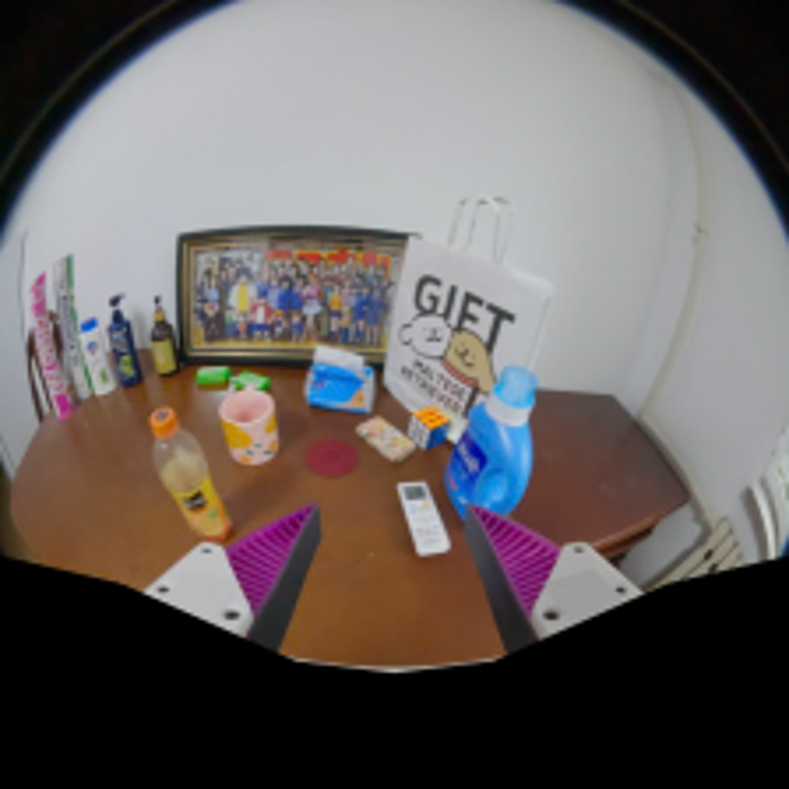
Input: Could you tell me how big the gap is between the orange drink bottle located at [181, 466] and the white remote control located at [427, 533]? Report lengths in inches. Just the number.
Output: 9.9
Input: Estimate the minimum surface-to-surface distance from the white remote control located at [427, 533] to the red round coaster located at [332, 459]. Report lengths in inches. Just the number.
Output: 3.5
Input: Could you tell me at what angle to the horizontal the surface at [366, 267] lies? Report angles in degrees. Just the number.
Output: 77
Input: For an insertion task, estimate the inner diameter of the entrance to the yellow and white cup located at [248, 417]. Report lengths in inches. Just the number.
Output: 3.5
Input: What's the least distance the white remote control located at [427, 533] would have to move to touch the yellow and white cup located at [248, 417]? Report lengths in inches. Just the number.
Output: 8.3
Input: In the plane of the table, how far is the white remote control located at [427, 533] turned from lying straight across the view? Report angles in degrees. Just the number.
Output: 75
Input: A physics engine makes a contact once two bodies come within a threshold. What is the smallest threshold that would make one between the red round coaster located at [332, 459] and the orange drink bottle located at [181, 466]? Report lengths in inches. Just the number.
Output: 6.9
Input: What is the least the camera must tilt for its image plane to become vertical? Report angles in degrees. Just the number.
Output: 34
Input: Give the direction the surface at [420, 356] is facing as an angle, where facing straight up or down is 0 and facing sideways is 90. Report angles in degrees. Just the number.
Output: 88
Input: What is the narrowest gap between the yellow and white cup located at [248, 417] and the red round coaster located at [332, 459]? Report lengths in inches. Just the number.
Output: 2.1
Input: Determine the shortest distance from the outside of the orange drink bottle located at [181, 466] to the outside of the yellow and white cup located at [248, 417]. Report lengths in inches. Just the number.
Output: 4.6
